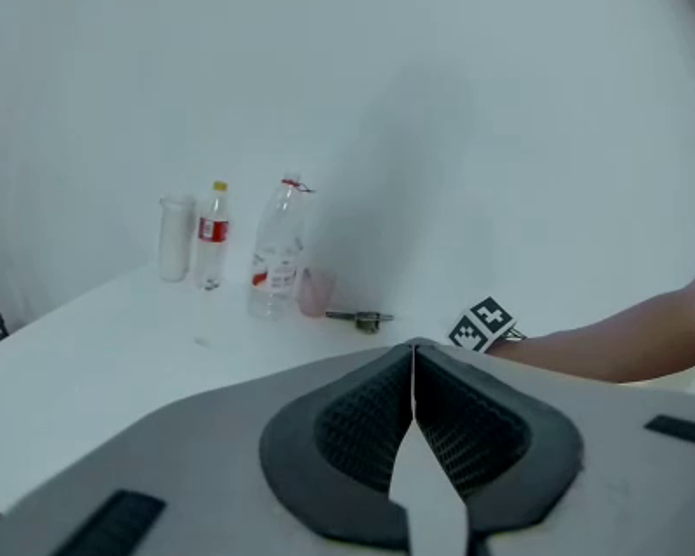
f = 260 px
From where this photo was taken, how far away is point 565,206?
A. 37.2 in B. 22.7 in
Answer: B. 22.7 in
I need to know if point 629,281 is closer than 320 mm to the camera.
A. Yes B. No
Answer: B. No
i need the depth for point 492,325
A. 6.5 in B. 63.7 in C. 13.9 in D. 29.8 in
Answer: C. 13.9 in
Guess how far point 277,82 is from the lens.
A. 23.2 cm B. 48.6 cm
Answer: B. 48.6 cm
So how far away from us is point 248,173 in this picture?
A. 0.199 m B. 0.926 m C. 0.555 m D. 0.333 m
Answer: C. 0.555 m
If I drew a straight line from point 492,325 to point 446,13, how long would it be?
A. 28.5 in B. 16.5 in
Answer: A. 28.5 in
